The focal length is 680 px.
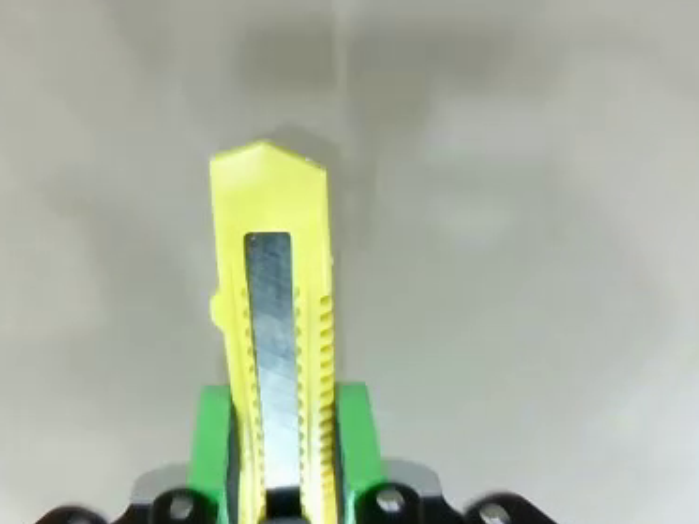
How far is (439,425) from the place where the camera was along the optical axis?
8.48 inches

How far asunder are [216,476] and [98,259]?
97 mm

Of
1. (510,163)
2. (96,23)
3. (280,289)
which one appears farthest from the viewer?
(510,163)

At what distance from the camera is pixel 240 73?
0.165 m

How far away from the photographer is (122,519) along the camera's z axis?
0.343 ft

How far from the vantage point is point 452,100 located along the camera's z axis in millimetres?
170

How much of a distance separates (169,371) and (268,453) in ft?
0.268

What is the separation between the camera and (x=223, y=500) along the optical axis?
0.356 ft

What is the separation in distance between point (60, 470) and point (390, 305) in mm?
133

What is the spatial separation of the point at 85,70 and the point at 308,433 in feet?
0.353

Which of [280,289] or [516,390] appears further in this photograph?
[516,390]

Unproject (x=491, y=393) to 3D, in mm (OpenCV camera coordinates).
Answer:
(46, 42, 211)

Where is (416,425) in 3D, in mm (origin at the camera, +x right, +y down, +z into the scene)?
(22, 53, 215)

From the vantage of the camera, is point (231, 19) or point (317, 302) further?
point (231, 19)

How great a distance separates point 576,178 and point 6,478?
220 mm

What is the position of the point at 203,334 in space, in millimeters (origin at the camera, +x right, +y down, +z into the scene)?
(-43, 22, 198)

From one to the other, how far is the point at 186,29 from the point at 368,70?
0.047 m

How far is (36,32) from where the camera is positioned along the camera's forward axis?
157mm

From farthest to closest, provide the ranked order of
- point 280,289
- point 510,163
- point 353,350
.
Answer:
point 353,350
point 510,163
point 280,289

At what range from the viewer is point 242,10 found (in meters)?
0.158

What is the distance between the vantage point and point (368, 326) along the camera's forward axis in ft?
0.648

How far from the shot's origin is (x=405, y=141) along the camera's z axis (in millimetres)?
175
